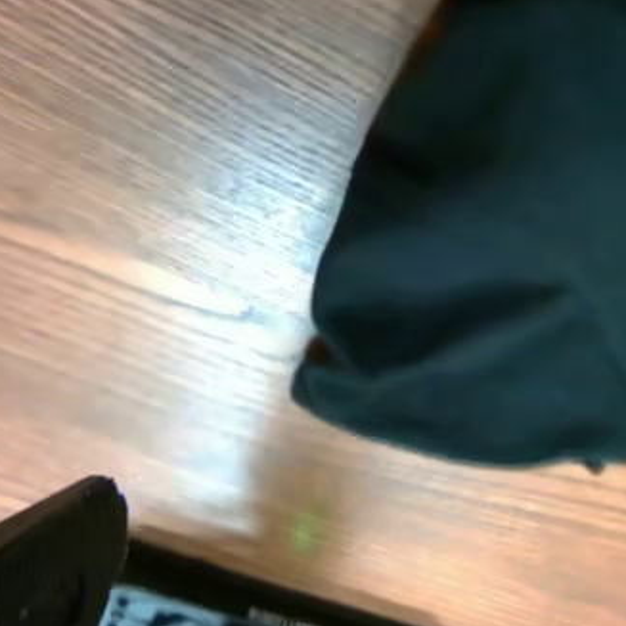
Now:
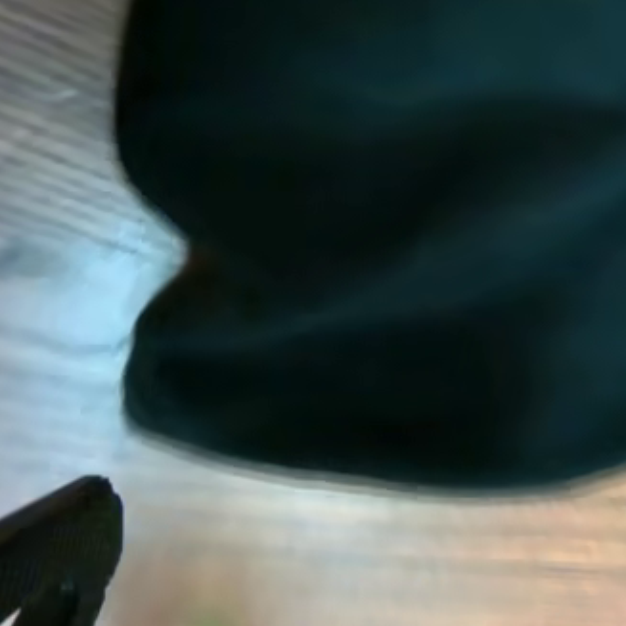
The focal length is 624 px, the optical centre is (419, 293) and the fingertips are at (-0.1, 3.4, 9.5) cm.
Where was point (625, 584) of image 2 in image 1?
[577, 530]
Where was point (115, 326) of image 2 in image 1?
[293, 348]
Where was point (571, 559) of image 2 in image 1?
[539, 508]
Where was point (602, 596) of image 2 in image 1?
[561, 534]
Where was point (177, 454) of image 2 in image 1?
[313, 414]
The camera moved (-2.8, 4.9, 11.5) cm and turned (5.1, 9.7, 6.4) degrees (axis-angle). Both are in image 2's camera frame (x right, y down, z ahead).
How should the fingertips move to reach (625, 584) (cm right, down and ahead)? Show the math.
Same point in image 1: (577, 530)
Lens distortion: small
Without the rotation = (577, 530) rotated by (-5.1, -9.7, -6.4) degrees = (500, 573)
Shift in x = 500 − 625 = -125 px
Pixels from centre = 500 − 419 = 81 px
Depth = (focal length × move right − pixels from centre × move ahead) ÷ shift = (624 × (-2.8) − 81 × 11.5) ÷ (-125) = (-1747.2 − 931.5) ÷ (-125) = -2678.7 ÷ (-125) = 21.4 cm
Right of the camera = (x − centre x) × depth ÷ focal length = (625 − 419) × 21.4 ÷ 624 = 7.1 cm
Down from the camera = (y − centre y) × depth ÷ focal length = (584 − 293) × 21.4 ÷ 624 = 10.0 cm
Offset = (right, down, depth) − fingertips = (7.1, 10.0, 21.4) − (-0.1, 3.4, 9.5) = (7.2, 6.6, 11.9) cm
Between the fingers? no
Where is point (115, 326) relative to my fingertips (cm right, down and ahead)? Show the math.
Same point in image 1: (293, 348)
Lens distortion: small
Without the rotation = (293, 348) rotated by (-5.1, -9.7, -6.4) degrees = (186, 430)
Shift in y = 430 − 326 = 104 px
Pixels from centre = 430 − 293 = 137 px
Depth = (focal length × move down − pixels from centre × move ahead) ÷ shift = (624 × 4.9 − 137 × 11.5) ÷ 104 = (3057.6 − 1575.5) ÷ 104 = 1482.1 ÷ 104 = 14.3 cm
Right of the camera = (x − centre x) × depth ÷ focal length = (115 − 419) × 14.3 ÷ 624 = -7.0 cm
Down from the camera = (y − centre y) × depth ÷ focal length = (326 − 293) × 14.3 ÷ 624 = 0.8 cm
Offset = (right, down, depth) − fingertips = (-7.0, 0.8, 14.3) − (-0.1, 3.4, 9.5) = (-6.9, -2.6, 4.8) cm
Between the fingers? no
